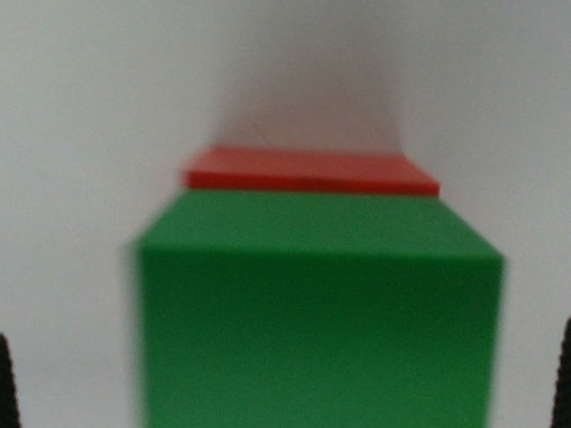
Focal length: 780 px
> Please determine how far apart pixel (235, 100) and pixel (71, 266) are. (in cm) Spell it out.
Six centimetres
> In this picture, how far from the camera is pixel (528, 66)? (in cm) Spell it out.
Twenty centimetres
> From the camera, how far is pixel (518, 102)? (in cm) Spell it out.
Twenty centimetres
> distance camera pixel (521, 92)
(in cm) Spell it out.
Twenty centimetres
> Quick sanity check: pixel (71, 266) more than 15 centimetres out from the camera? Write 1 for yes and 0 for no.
1
